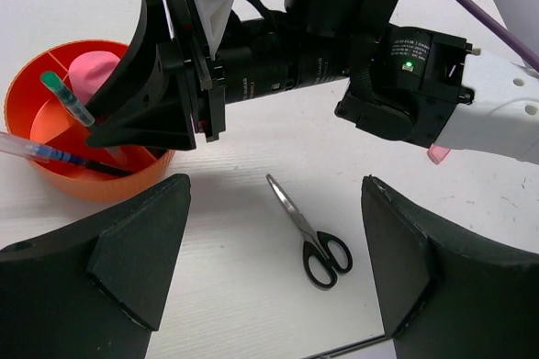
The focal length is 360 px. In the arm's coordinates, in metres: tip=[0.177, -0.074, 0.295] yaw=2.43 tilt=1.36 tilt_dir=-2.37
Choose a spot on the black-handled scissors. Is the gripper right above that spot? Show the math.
Black-handled scissors: pixel (308, 231)
Where the gripper would land: (182, 265)
Error right in the picture ≈ 0.147 m
Error up in the picture ≈ 0.047 m
Picture right, in the arm's axes = (cos(yaw), sin(yaw)) = (cos(2.43), sin(2.43)) = (-0.757, 0.653)
Picture up, in the arm's axes = (-sin(yaw), cos(yaw)) = (-0.653, -0.757)
Move = error right · picture right + error up · picture up = 0.147 · (-0.757, 0.653) + 0.047 · (-0.653, -0.757) = (-0.142, 0.060) m
Goal = tip + move = (0.177, -0.074) + (-0.142, 0.060) = (0.035, -0.014) m
Distance to move = √((-0.142)² + 0.060²) = 0.154 m
Lined up (within 0.02 m)? 0.154 ≥ 0.02, so no
